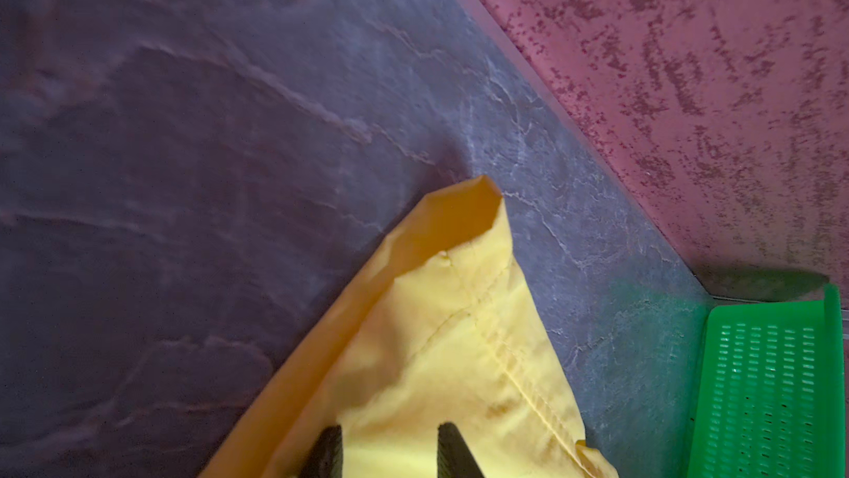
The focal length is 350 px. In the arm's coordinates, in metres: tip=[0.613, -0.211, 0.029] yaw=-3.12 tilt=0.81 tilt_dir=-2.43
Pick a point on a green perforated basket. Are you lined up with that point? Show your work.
Green perforated basket: pixel (759, 421)
Where the gripper would land if it went straight down: (365, 432)
Error right in the picture ~ 0.430 m
Error up in the picture ~ -0.106 m (measured parallel to the ground, though from here the point appears above the landing spot)
Picture right, in the arm's axes = (cos(yaw), sin(yaw)) = (cos(-3.12), sin(-3.12)) = (-1.000, -0.022)
Picture up, in the arm's axes = (-sin(yaw), cos(yaw)) = (0.022, -1.000)
Move = error right * picture right + error up * picture up = 0.430 * (-1.000, -0.022) + (-0.106) * (0.022, -1.000) = (-0.432, 0.097) m
Goal = tip + move = (0.613, -0.211) + (-0.432, 0.097) = (0.181, -0.114) m
Distance to move = sqrt((-0.432)**2 + 0.097**2) = 0.443 m
Lined up (within 0.02 m)? 0.443 >= 0.02, so no
